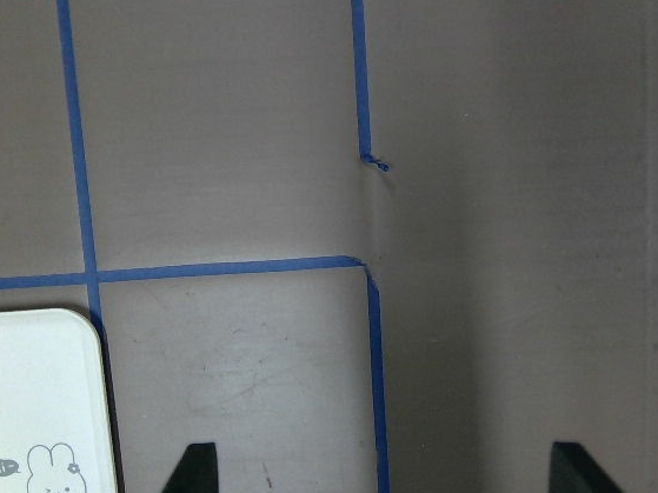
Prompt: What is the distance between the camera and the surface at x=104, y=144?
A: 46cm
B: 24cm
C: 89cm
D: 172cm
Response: A

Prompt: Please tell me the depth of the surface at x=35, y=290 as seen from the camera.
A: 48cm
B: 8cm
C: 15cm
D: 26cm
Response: A

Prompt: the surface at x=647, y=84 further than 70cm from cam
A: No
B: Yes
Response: A

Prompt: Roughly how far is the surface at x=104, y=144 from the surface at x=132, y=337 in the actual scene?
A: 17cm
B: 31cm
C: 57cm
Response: A

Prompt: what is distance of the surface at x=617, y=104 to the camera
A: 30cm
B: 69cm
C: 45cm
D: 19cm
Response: C

